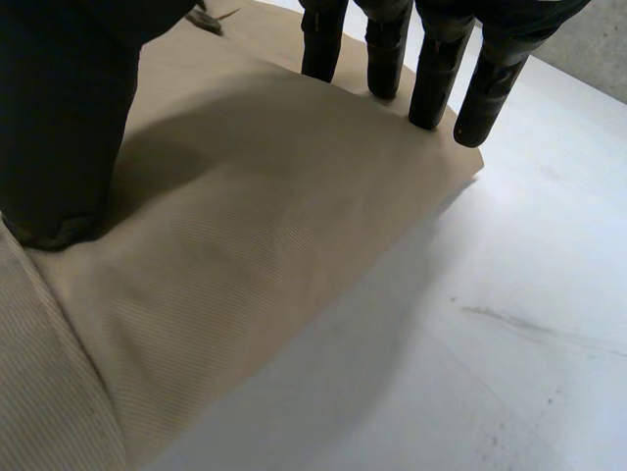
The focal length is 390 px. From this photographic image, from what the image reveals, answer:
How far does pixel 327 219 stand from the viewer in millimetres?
114

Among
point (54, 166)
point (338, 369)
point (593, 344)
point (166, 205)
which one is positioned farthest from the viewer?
point (593, 344)

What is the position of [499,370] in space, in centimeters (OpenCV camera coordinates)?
(7.2, 5.3, 14.7)

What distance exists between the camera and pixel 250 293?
95 millimetres

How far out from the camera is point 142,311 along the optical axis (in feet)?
0.280

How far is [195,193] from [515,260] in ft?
0.540

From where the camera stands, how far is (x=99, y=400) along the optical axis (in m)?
0.074

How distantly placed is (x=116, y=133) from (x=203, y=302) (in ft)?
0.139

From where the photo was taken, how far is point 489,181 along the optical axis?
0.244 metres

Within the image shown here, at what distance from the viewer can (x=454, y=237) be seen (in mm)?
196

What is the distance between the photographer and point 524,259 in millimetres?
198

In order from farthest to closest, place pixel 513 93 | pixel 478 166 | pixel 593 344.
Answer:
pixel 513 93 → pixel 478 166 → pixel 593 344

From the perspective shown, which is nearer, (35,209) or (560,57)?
(35,209)

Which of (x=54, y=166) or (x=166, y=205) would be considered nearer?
(x=54, y=166)

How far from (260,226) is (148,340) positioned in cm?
4.0

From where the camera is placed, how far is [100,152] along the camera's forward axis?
84 mm

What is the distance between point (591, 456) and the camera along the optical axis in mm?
132

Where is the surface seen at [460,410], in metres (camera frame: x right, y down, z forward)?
(0.052, 0.061, 0.132)

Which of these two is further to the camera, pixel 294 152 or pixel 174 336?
pixel 294 152

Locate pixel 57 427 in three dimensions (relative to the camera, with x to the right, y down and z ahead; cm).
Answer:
(-4.7, 3.6, 7.1)

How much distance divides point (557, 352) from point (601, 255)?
0.093 m

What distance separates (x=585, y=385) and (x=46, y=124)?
196 millimetres

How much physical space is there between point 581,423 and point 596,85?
0.541 metres
